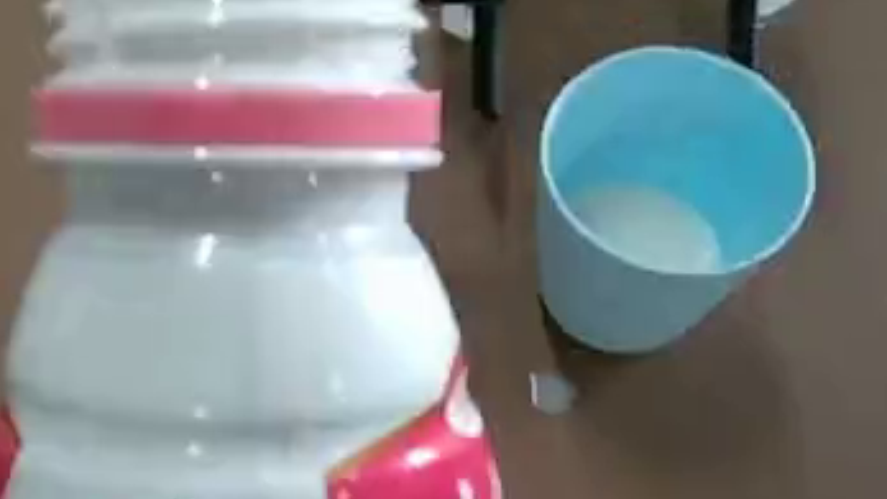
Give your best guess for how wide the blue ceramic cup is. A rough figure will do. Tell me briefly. Looks like 9 centimeters.
